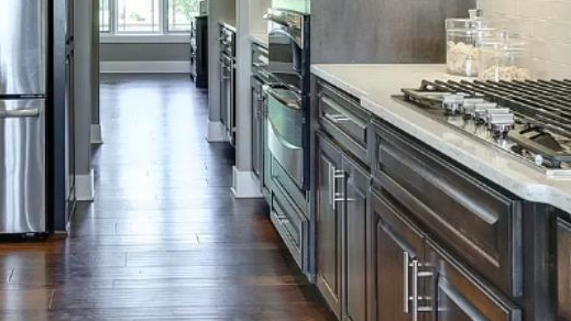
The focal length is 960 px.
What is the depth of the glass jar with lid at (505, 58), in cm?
315.4
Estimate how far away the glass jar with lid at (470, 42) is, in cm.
329.1
